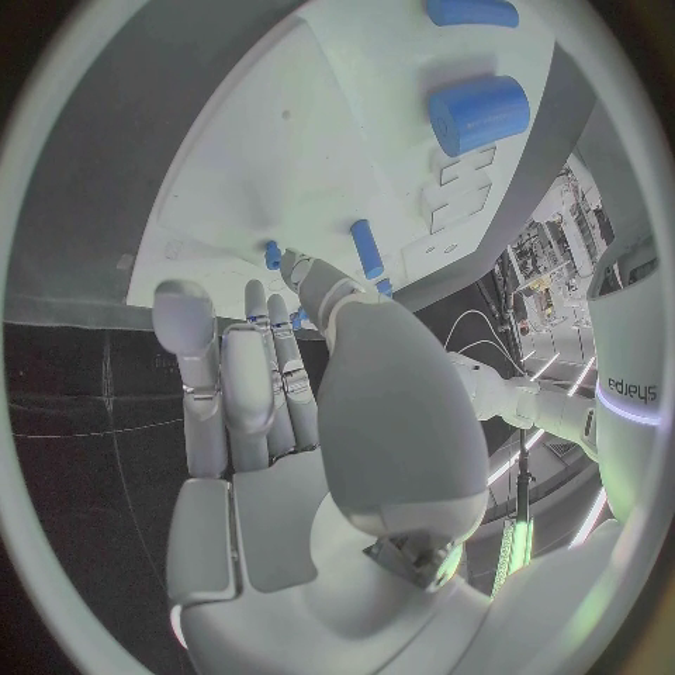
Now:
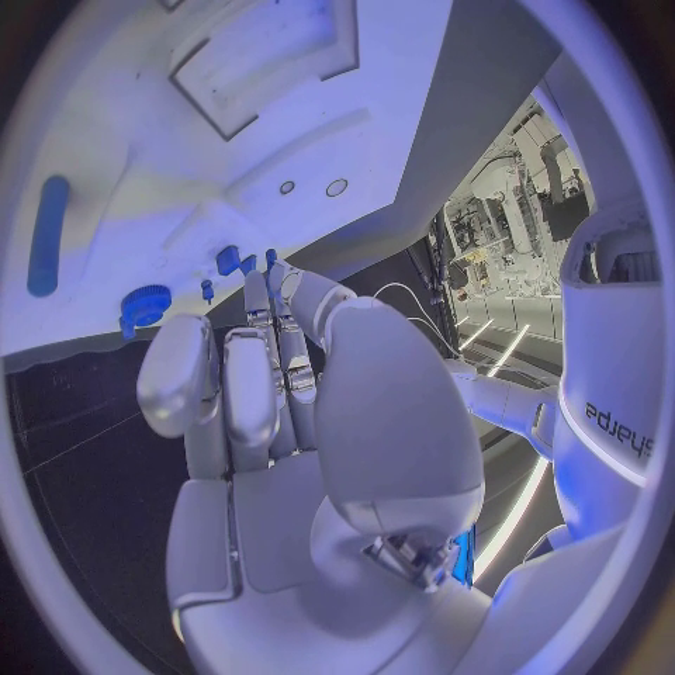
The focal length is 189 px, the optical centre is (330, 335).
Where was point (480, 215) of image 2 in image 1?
[541, 239]
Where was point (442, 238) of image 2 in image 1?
[507, 267]
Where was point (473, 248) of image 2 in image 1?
[536, 275]
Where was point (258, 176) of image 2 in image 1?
[419, 242]
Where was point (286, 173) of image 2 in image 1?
[431, 241]
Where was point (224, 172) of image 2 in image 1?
[408, 238]
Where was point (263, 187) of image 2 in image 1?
[418, 247]
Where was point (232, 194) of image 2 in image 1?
[404, 249]
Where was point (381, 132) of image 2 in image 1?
[476, 218]
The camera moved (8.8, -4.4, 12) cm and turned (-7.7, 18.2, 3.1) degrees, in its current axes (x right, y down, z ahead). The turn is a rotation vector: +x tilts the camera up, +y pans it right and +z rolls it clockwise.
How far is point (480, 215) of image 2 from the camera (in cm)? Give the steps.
Same point in image 1: (541, 239)
Lens distortion: too large to triangulate
Depth ≈ 236.5 cm
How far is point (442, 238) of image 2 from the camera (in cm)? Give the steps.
Same point in image 1: (507, 267)
Lens distortion: too large to triangulate
Depth ≈ 56.6 cm
